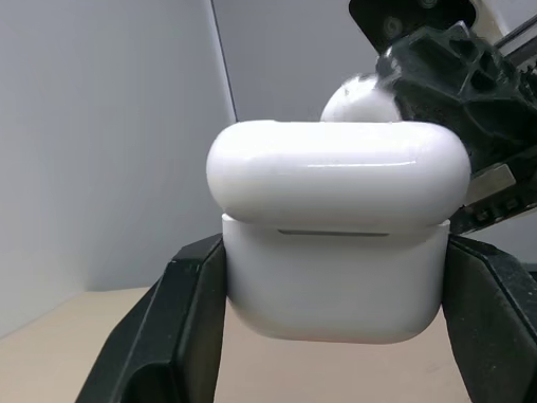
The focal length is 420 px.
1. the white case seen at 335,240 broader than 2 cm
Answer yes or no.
Yes.
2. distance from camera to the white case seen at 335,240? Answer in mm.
87 mm.
